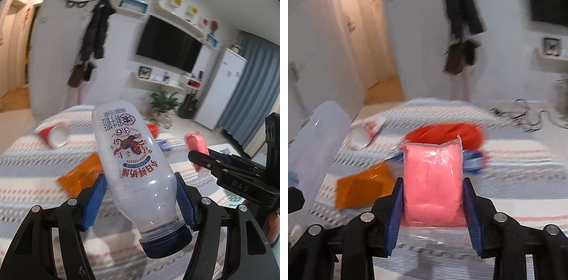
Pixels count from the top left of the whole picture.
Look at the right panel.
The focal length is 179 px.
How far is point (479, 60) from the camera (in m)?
1.548
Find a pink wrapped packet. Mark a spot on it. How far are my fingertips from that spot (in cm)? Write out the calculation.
Where the fingertips would meet: pixel (436, 189), depth: about 12.9 cm
Pink wrapped packet: pixel (432, 181), depth: about 9.8 cm
Forward = object depth - fingertip depth = 9.8 - 12.9 = -3.1 cm
Right of the fingertips: about -0.2 cm
Down from the fingertips: about -1.4 cm
Straight-line distance = sqrt(forward^2 + right^2 + down^2) = sqrt((-3.1)^2 + (-0.2)^2 + (-1.4)^2) = 3.4 cm
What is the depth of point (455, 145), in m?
0.113
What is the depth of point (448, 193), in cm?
9.7
